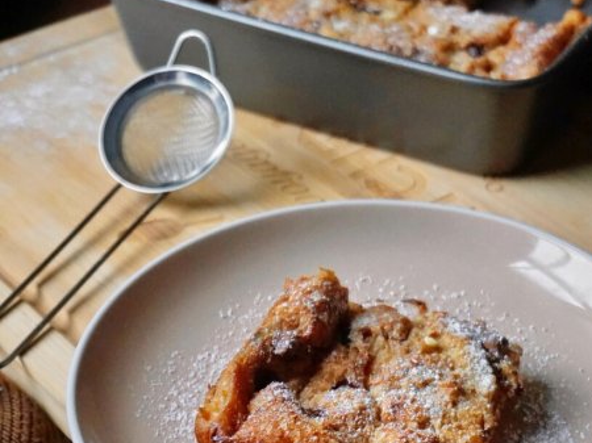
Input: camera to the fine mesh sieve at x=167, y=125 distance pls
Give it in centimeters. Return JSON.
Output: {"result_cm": 68.5}
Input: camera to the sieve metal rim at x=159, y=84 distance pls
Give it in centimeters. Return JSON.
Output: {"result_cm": 69.0}
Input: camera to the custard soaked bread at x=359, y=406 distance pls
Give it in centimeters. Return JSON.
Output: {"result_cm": 51.1}
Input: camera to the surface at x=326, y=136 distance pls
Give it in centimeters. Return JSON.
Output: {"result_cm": 70.4}
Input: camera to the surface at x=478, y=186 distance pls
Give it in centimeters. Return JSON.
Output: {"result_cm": 67.2}
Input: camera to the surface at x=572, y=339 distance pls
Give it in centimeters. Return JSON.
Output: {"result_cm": 57.0}
